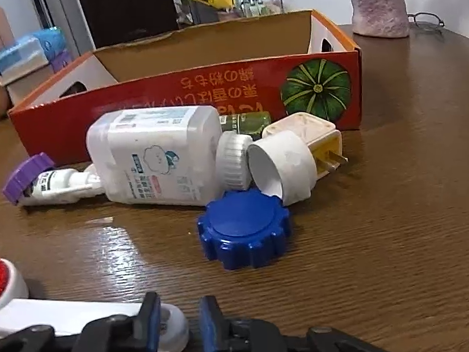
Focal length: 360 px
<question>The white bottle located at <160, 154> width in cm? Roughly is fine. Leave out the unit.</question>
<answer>6</answer>
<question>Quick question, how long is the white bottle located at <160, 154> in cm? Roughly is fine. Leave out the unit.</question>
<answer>10</answer>
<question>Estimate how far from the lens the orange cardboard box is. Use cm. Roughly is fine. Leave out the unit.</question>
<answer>25</answer>
